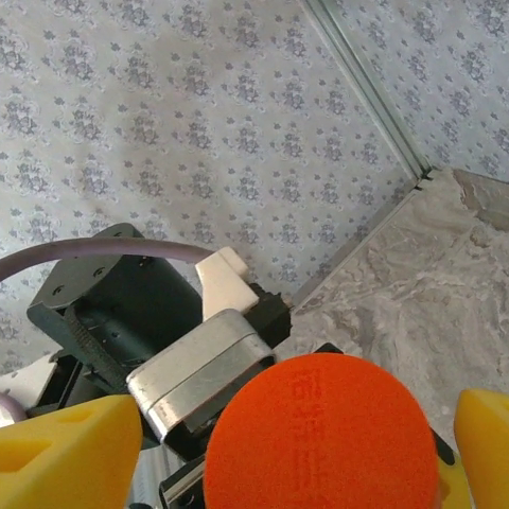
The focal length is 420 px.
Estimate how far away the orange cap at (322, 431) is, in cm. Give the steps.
Real size ≈ 4.4 cm
Opposite edges: (213, 431), (429, 431)
Size in the image = 429 - 213 = 216 px
Distance = focal length · real size / size in the image = 420 · 4.4 / 216 = 8.6 cm
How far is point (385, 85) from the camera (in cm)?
76.3
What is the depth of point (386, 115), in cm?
81.0
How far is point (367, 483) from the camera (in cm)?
7.6
